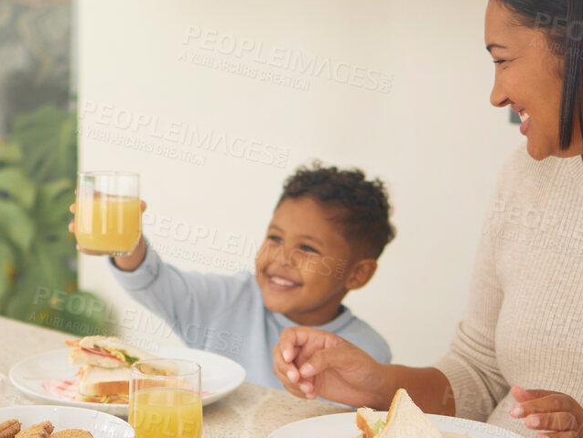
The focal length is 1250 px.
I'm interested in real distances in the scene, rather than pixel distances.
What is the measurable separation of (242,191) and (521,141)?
2.62 feet

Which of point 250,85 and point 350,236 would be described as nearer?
point 350,236

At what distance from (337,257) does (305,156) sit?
1.78 feet

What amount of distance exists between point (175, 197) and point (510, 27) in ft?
5.18

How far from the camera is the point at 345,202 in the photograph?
2563 millimetres

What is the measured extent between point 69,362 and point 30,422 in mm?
330

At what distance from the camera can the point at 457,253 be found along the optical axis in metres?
2.80

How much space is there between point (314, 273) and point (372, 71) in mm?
599

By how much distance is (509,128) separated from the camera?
269cm

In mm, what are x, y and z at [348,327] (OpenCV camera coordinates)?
(113, 219, 2530)

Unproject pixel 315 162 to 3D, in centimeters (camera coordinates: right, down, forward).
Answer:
(5, -13, 293)

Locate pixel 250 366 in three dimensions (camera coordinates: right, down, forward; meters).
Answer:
(-0.09, 0.31, 2.60)

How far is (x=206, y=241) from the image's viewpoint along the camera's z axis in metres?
3.24

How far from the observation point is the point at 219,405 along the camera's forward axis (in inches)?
67.8

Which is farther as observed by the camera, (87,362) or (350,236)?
(350,236)

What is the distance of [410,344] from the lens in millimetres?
2907

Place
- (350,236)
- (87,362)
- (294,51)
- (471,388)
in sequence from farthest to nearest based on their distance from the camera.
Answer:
(294,51) → (350,236) → (471,388) → (87,362)

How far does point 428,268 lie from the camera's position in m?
2.85

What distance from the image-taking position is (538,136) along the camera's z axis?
1877 millimetres

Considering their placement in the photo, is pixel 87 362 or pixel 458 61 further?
pixel 458 61

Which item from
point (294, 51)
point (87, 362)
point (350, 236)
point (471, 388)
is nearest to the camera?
point (87, 362)

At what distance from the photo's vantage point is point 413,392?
5.97ft

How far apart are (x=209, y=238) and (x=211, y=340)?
641mm
